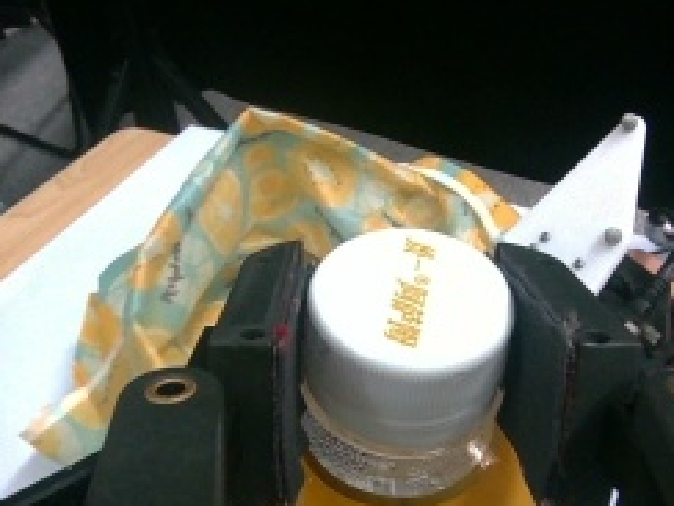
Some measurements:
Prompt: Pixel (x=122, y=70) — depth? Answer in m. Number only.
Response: 1.432

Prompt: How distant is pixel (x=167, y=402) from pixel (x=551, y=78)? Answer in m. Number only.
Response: 1.229

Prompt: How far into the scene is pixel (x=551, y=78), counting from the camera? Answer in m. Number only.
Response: 1.164

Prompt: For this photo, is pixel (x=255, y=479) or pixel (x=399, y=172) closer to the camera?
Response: pixel (x=255, y=479)

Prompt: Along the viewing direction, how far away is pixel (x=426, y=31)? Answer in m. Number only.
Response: 1.201

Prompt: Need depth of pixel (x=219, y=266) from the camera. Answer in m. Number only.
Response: 0.323

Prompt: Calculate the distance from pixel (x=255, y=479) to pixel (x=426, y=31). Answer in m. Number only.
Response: 1.231

